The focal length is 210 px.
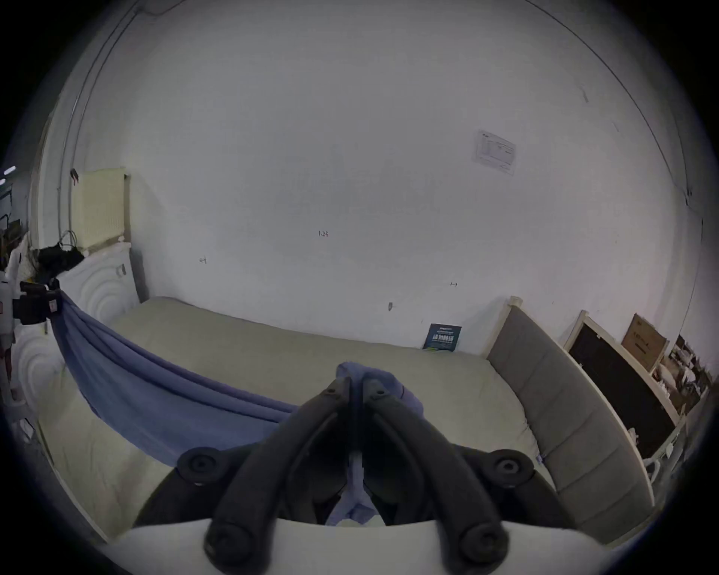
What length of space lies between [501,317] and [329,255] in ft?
2.925

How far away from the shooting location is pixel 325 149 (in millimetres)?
715

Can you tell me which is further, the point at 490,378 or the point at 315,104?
the point at 490,378

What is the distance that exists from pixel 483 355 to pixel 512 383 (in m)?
0.288

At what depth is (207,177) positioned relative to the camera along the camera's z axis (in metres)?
0.747

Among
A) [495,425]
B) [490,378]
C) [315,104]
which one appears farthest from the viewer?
[490,378]

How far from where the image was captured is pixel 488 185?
0.729 meters

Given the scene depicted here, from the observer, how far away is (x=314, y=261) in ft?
2.911

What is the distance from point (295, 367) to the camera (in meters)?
0.748

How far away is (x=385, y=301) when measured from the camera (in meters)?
0.942

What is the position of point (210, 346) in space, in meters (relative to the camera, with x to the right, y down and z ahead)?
(-0.627, 0.244, 0.731)

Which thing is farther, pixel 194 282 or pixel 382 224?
pixel 194 282

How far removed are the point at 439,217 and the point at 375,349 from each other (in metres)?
0.636

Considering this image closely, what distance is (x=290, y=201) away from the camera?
797 millimetres

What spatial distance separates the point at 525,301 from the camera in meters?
0.907

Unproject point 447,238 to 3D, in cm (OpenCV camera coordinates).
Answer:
(36.8, -20.6, 82.7)

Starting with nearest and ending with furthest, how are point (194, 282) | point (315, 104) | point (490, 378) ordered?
point (315, 104) < point (490, 378) < point (194, 282)

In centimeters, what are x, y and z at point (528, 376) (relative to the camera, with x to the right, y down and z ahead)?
(66.8, 35.0, 61.9)

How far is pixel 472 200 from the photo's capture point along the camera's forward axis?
0.760 m

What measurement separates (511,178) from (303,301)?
43.81 inches

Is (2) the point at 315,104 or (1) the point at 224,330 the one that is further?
(1) the point at 224,330

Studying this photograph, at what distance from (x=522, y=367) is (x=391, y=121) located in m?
1.122

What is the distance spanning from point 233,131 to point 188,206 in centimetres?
43.9
